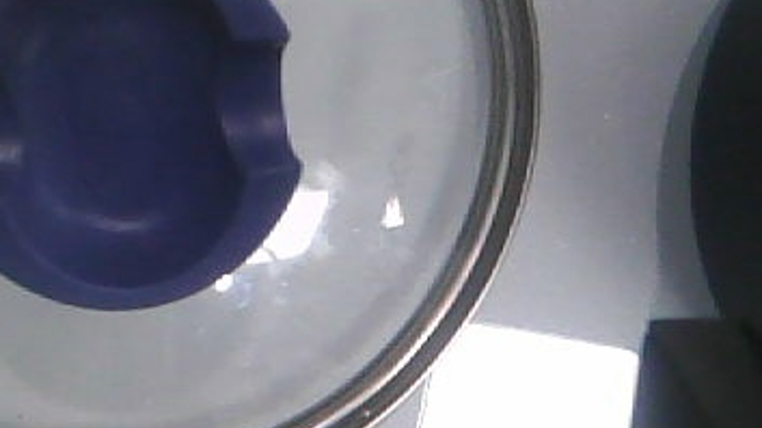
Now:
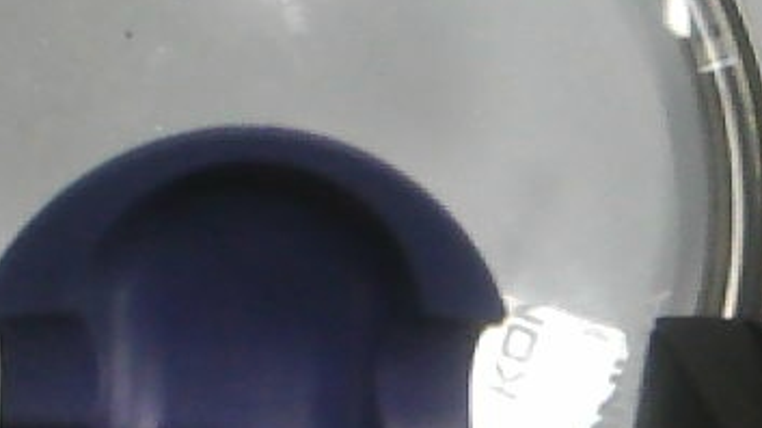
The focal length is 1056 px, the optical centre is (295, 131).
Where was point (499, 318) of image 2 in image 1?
[289, 37]
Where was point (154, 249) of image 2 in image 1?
[44, 26]
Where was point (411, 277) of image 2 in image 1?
[223, 21]
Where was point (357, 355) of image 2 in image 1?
[200, 94]
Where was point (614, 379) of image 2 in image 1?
[441, 166]
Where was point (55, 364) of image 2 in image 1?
out of view
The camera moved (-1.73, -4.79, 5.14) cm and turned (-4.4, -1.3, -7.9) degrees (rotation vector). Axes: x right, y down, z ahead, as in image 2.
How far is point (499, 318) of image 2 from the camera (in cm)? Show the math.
Match in image 1: (289, 37)
Lens distortion: small
Without the rotation = (289, 37) rotated by (4.4, 1.3, 7.9) degrees = (332, -44)
Parallax in y = -44 - 318 = -362 px
Pixels from centre = -44 - 131 = -175 px
Depth = (focal length × move down - pixels from centre × move ahead) / parallax = (1056 × (-4.79) - (-175) × 5.14) / (-362) = (-5058.24 - (-899.5)) / (-362) = -4158.74 / (-362) = 11.5 cm
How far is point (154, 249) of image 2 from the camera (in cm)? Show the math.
Match in image 1: (44, 26)
Lens distortion: small
Without the rotation = (44, 26) rotated by (4.4, 1.3, 7.9) degrees = (89, -88)
Parallax in y = -88 - 249 = -337 px
Pixels from centre = -88 - 131 = -219 px
Depth = (focal length × move down - pixels from centre × move ahead) / parallax = (1056 × (-4.79) - (-219) × 5.14) / (-337) = (-5058.24 - (-1125.66)) / (-337) = -3932.58 / (-337) = 11.7 cm
